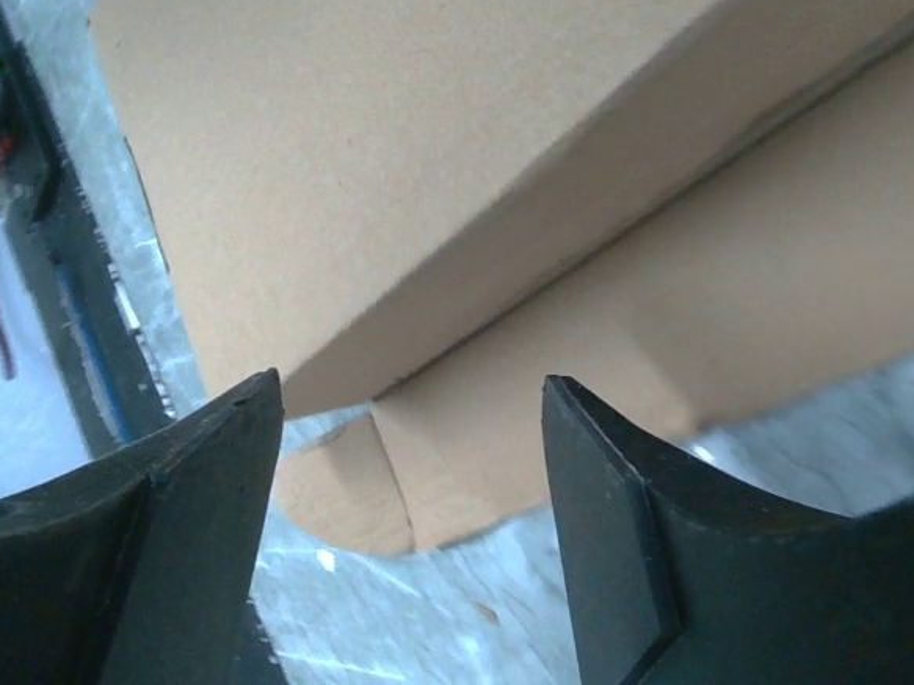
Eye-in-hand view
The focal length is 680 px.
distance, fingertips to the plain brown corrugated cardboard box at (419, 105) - 6.3 cm
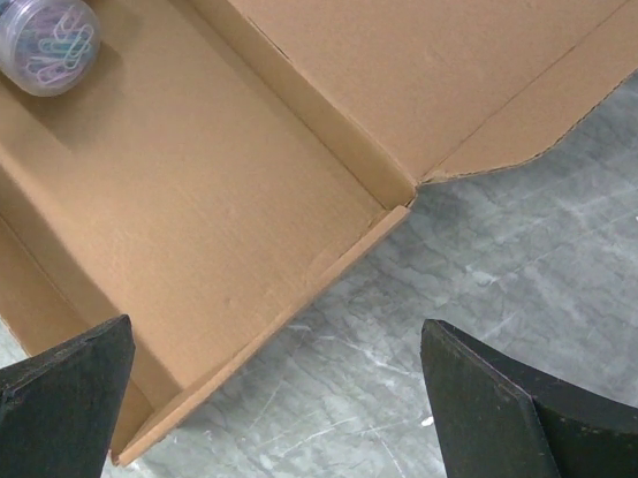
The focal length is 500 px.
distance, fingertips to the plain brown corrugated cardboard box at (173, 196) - 17.3 cm
